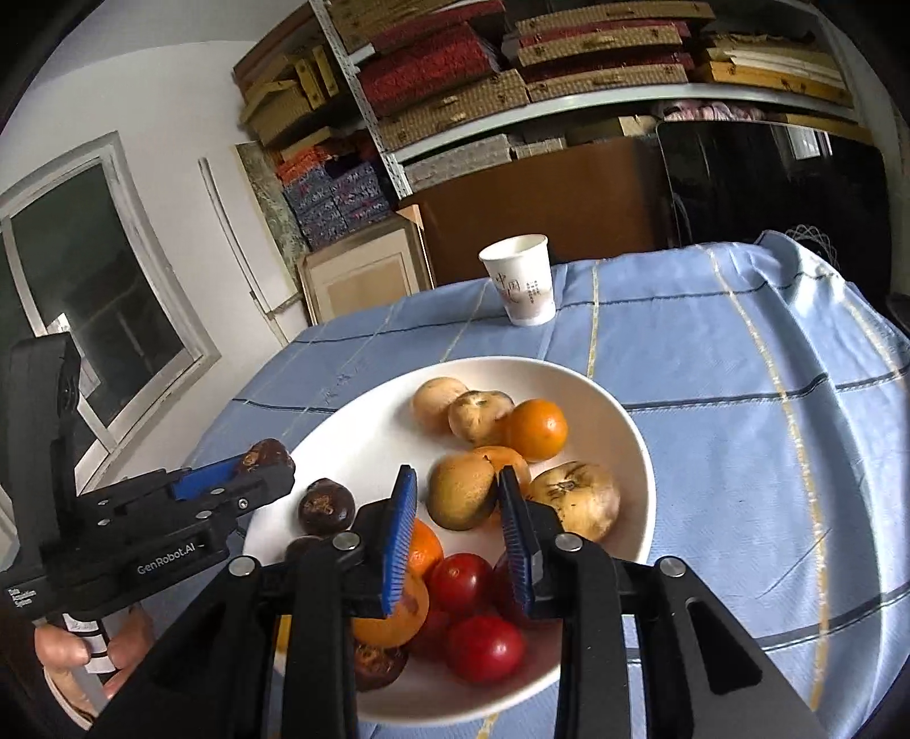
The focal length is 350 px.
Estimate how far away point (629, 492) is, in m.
0.148
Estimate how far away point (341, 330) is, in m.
0.573
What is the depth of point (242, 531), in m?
0.259
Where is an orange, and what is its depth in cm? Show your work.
Position in the image: (535, 427)
Edges: (513, 411), (562, 448)
Apparent size = √((562 − 513)² + (448 − 411)²) = 61 px
Real size ≈ 3.6 cm
Distance = focal length × real size ÷ apparent size = 350 × 3.6 ÷ 61 = 20.7 cm
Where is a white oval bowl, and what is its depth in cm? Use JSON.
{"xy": [362, 445], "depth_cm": 28.0}
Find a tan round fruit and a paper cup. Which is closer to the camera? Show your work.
Tan round fruit: pixel (434, 396), depth ≈ 25.8 cm
Paper cup: pixel (516, 262), depth ≈ 32.0 cm
Compare the depths: 25.8 < 32.0
Answer: tan round fruit
